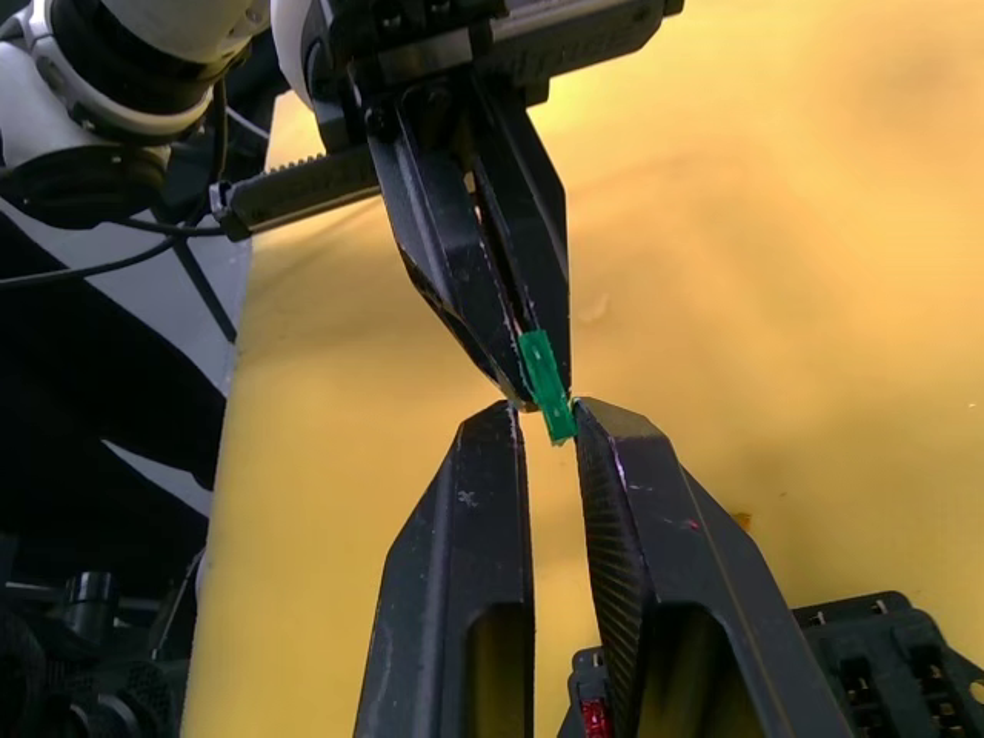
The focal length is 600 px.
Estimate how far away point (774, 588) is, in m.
0.06
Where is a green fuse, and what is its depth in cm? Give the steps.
Position in the image: (548, 392)
Opposite edges: (528, 332), (564, 440)
Size in the image = sqrt((564 - 528)**2 + (440 - 332)**2) = 114 px
Actual size ~ 1.8 cm
Depth = focal length * actual size / size in the image = 600 * 1.8 / 114 = 9.5 cm
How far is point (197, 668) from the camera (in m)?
0.23
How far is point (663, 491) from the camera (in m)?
0.07
